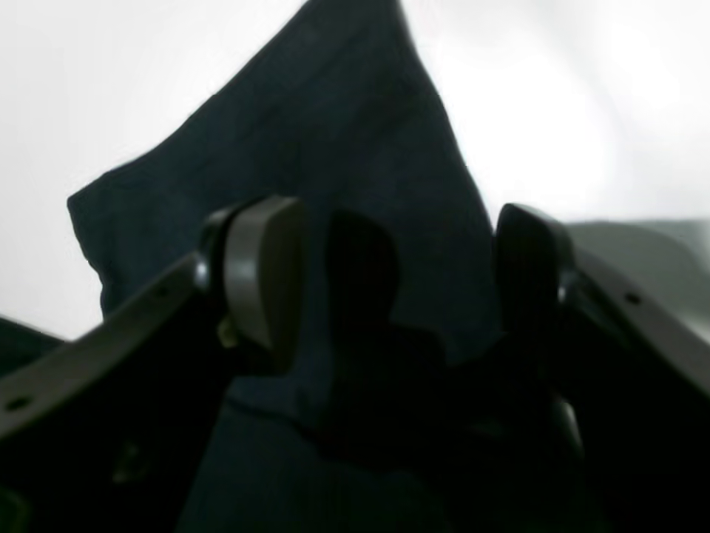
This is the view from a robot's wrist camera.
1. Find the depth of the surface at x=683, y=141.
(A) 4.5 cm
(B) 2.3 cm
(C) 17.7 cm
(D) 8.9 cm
(D)
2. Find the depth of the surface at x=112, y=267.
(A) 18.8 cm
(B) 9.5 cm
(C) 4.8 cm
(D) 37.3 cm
(A)
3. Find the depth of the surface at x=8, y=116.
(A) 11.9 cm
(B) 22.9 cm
(B)
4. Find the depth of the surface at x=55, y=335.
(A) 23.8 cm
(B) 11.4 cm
(A)
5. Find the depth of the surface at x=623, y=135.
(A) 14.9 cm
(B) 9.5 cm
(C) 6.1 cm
(B)
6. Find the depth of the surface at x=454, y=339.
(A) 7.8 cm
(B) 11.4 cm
(B)
